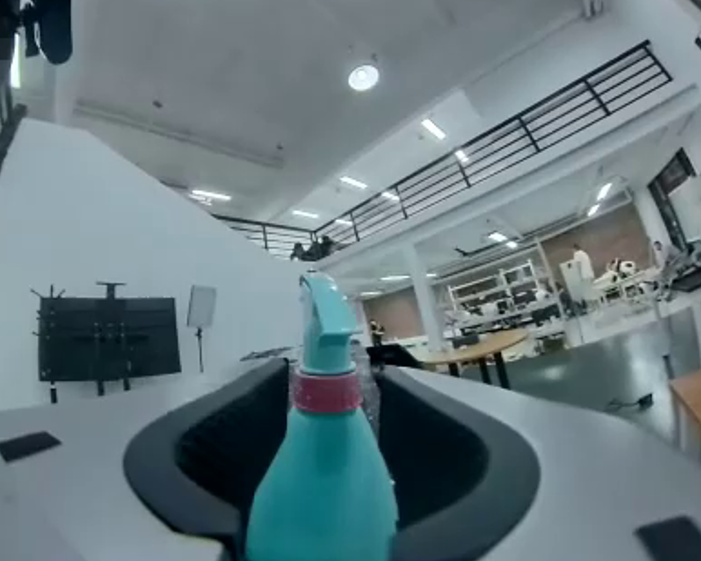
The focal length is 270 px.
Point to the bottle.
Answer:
(320, 496)

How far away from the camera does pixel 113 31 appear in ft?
6.654

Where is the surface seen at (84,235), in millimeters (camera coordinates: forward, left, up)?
(1737, 2262, 286)

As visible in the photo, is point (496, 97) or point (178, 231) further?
point (496, 97)

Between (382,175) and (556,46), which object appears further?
(382,175)

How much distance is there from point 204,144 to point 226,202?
2139mm

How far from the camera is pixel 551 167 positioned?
9.528 ft

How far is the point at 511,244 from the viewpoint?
512.8 centimetres

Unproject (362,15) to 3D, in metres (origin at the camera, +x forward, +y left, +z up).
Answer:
(2.907, -0.228, 3.873)

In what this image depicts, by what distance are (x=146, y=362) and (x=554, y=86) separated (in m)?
5.881

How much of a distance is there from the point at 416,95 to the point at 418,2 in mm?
1775

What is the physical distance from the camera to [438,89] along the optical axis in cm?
428.2

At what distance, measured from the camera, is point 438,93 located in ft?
14.126

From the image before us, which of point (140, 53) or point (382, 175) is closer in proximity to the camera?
point (140, 53)

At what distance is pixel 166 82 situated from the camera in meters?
3.129

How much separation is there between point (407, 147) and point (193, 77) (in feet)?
14.616

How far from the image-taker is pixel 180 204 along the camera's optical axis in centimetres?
263.1

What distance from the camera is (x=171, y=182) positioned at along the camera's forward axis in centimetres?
537.5
